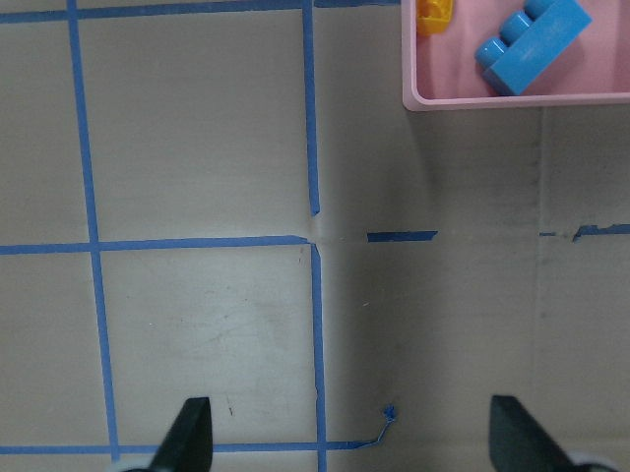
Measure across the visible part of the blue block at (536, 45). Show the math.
Real size: about 5.7 cm
Opposite edges: (508, 18), (552, 61)
Size in the image = sqrt((552 - 508)^2 + (61 - 18)^2) = 62 px
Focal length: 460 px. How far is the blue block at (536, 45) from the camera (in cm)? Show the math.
Depth = focal length * real size / size in the image = 460 * 5.7 / 62 = 42.3 cm
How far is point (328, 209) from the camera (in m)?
0.485
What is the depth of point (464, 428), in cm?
51.4
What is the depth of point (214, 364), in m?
0.511
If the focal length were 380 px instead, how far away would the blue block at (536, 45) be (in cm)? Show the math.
Depth = focal length * real size / size in the image = 380 * 5.7 / 62 = 34.9 cm
